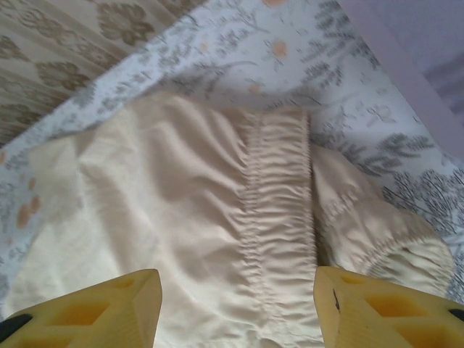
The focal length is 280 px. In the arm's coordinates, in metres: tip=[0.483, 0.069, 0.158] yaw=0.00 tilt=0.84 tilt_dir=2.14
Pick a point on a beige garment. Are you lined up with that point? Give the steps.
Beige garment: at (192, 191)
Spot straight below the gripper: (306, 264)
Error right in the picture ≈ -0.080 m
Error up in the picture ≈ 0.049 m
Picture right, in the arm's axes = (cos(yaw), sin(yaw)) = (cos(0.00), sin(0.00)) = (1.000, 0.000)
Picture up, in the arm's axes = (-sin(yaw), cos(yaw)) = (0.000, 1.000)
Move = error right × picture right + error up × picture up = -0.080 × (1.000, 0.000) + 0.049 × (0.000, 1.000) = (-0.080, 0.049) m
Goal = tip + move = (0.483, 0.069) + (-0.080, 0.049) = (0.403, 0.118) m
Distance to move = √((-0.080)² + 0.049²) = 0.094 m
Lined up (within 0.02 m)? 0.094 ≥ 0.02, so no
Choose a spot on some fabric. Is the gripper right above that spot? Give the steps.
Fabric: at (59, 43)
Spot straight below the gripper: (306, 264)
Error right in the picture ≈ -0.304 m
Error up in the picture ≈ 0.269 m
Picture right, in the arm's axes = (cos(yaw), sin(yaw)) = (cos(0.00), sin(0.00)) = (1.000, 0.000)
Picture up, in the arm's axes = (-sin(yaw), cos(yaw)) = (0.000, 1.000)
Move = error right × picture right + error up × picture up = -0.304 × (1.000, 0.000) + 0.269 × (0.000, 1.000) = (-0.304, 0.269) m
Goal = tip + move = (0.483, 0.069) + (-0.304, 0.269) = (0.179, 0.338) m
Distance to move = √((-0.304)² + 0.269²) = 0.406 m
Lined up (within 0.02 m)? 0.406 ≥ 0.02, so no
